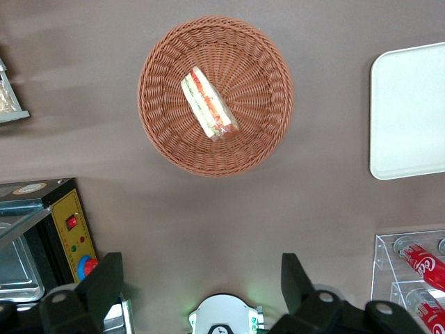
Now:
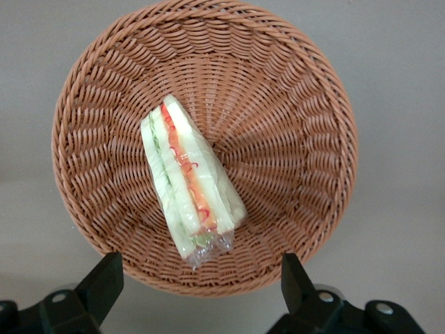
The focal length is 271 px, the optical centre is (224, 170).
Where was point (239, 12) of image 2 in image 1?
[228, 22]
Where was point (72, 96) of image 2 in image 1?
[148, 70]
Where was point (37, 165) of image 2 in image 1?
[122, 112]
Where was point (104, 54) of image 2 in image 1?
[163, 47]
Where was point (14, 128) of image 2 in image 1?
[109, 91]
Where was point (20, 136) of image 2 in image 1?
[112, 96]
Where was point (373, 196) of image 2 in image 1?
[311, 119]
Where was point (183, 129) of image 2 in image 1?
[204, 83]
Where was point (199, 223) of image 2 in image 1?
[215, 122]
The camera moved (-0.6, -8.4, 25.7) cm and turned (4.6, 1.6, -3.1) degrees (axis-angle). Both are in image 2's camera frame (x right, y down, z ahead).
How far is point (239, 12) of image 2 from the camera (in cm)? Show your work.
Same point in image 1: (228, 22)
Lens distortion: small
Without the rotation = (228, 22) rotated by (-4.6, -1.6, 3.1) degrees = (228, 49)
Shift in y = 49 - 12 = 37 px
Pixels from centre = 49 - 170 = -121 px
Depth = (focal length * move down - pixels from centre * move ahead) / shift = (271 * (-8.4) - (-121) * 25.7) / 37 = (-2276.4 - (-3109.7)) / 37 = 833.3 / 37 = 22.5 cm
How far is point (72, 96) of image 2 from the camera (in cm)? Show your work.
Same point in image 1: (148, 70)
Lens distortion: small
Without the rotation = (148, 70) rotated by (-4.6, -1.6, 3.1) degrees = (147, 89)
Shift in x = 147 - 72 = 75 px
Pixels from centre = 147 - 224 = -77 px
Depth = (focal length * move right - pixels from centre * move ahead) / shift = (271 * (-0.6) - (-77) * 25.7) / 75 = (-162.6 - (-1978.9)) / 75 = 1816.3 / 75 = 24.2 cm
